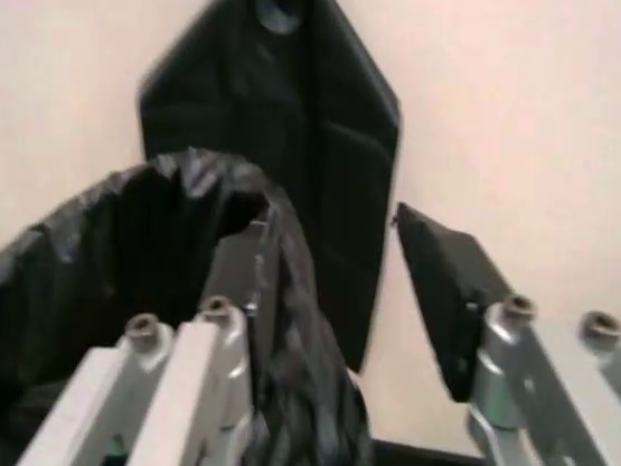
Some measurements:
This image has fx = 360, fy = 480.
| closer to camera (the point at x=460, y=440 vs the point at x=304, y=192) | the point at x=304, y=192 |
| closer to camera (the point at x=191, y=53 vs the point at x=328, y=271) | the point at x=191, y=53 |
| the point at x=181, y=66 camera distance | 374 millimeters |
| distance from camera to the point at x=194, y=86 | 380 millimeters |
| true distance the point at x=460, y=440 to the point at x=181, y=66 | 575 millimeters |
